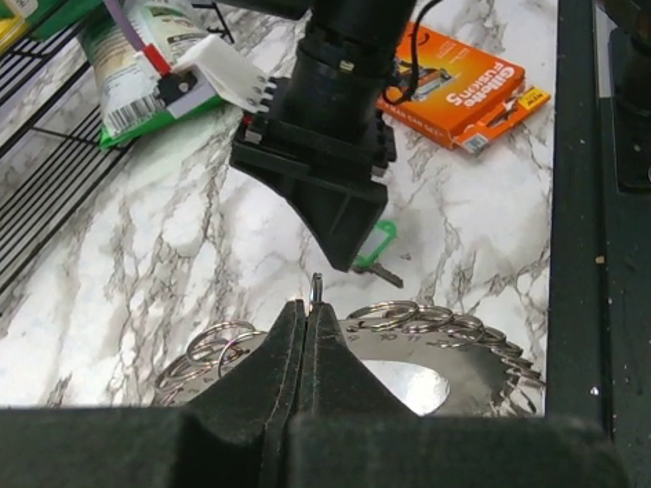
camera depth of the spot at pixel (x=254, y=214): 0.509 metres.
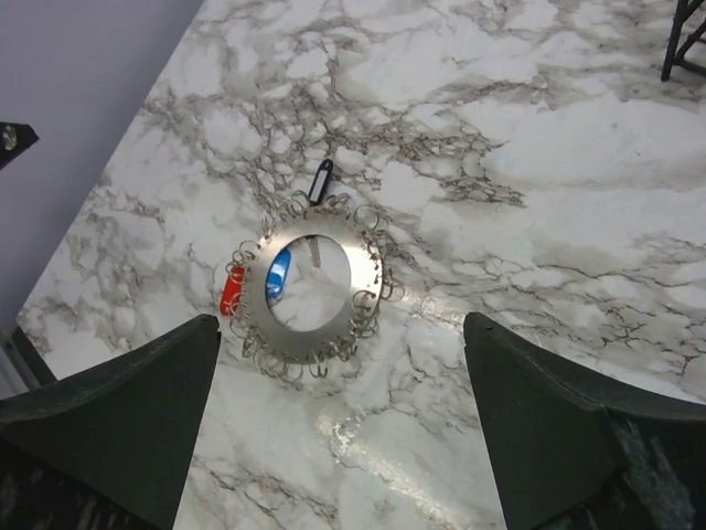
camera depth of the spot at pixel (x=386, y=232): 0.361 metres.
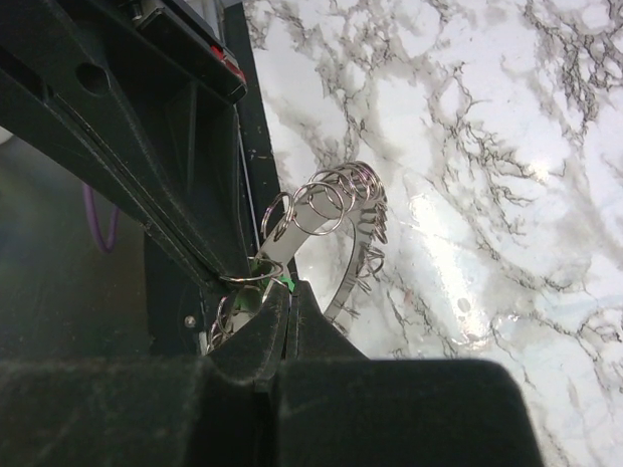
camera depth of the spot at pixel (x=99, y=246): 0.450 metres.
